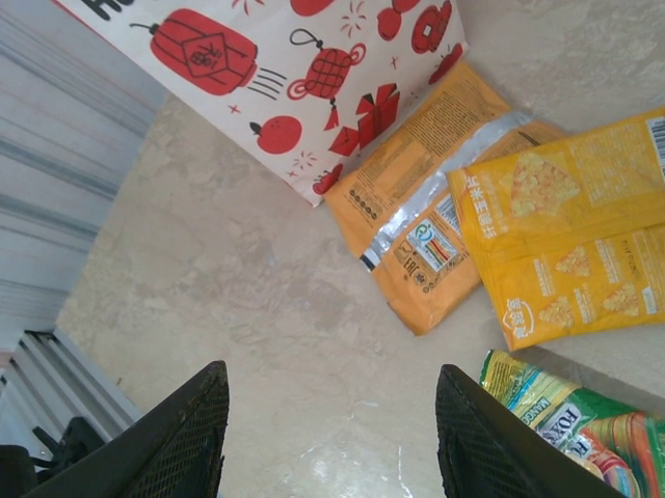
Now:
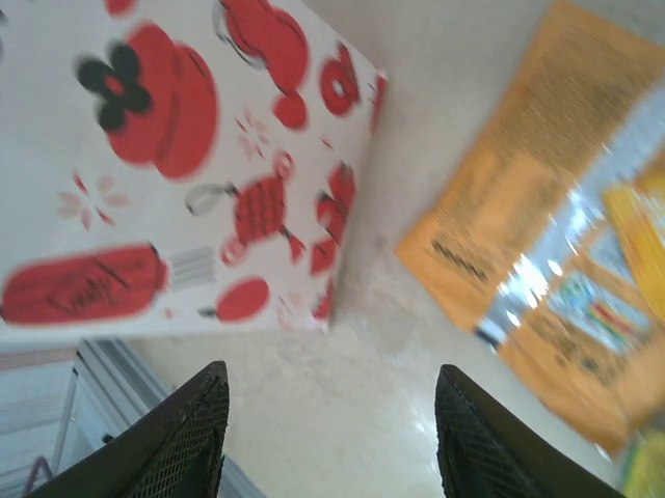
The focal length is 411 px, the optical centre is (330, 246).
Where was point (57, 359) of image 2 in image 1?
out of view
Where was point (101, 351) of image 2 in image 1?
[41, 355]
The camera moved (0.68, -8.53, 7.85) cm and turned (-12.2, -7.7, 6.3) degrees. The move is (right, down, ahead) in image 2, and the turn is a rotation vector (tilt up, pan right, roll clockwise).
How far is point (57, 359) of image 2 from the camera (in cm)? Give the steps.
Same point in image 1: out of view, so can't triangulate
Depth ≈ 61.8 cm
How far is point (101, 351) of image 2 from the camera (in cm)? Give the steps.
Same point in image 1: (41, 355)
Lens distortion: small
With the camera's turn undone = (41, 355) rotated by (12.2, 7.7, -6.3) degrees = (133, 285)
Disparity in y = 285 − 351 = -66 px
Pixels from centre = 285 − 246 = 39 px
Depth = (focal length × move down − pixels from centre × move ahead) ÷ disparity = (411 × (-8.53) − 39 × 7.85) ÷ (-66) = (-3505.83 − 306.15) ÷ (-66) = -3811.98 ÷ (-66) = 57.8 cm
